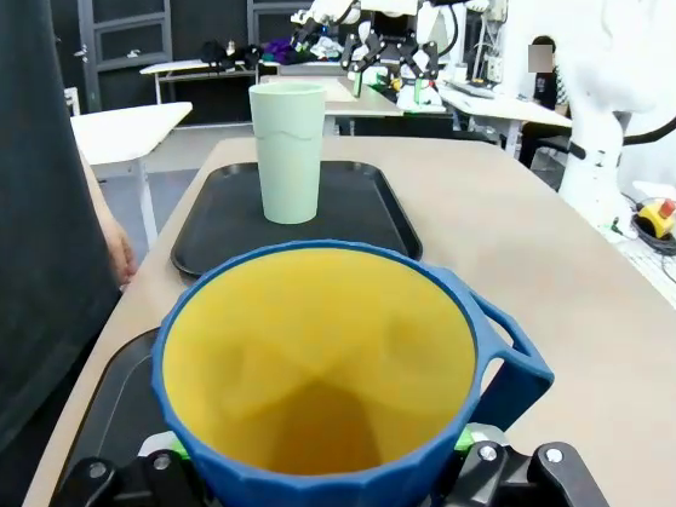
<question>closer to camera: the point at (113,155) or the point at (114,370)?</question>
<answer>Going with the point at (114,370).</answer>
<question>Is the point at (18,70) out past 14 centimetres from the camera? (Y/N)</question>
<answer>Y</answer>
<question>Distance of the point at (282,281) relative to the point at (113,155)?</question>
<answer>I get 88.2 centimetres.</answer>
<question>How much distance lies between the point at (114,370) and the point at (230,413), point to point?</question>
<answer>I'd say 20.7 centimetres.</answer>
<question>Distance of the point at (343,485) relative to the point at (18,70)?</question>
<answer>Just about 35.1 centimetres.</answer>
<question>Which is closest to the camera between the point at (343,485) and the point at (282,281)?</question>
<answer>The closer one is the point at (343,485).</answer>
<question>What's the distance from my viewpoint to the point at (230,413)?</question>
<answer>About 12.7 centimetres from the camera.</answer>
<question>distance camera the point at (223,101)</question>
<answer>The camera is 424.9 centimetres from the point at (223,101).</answer>
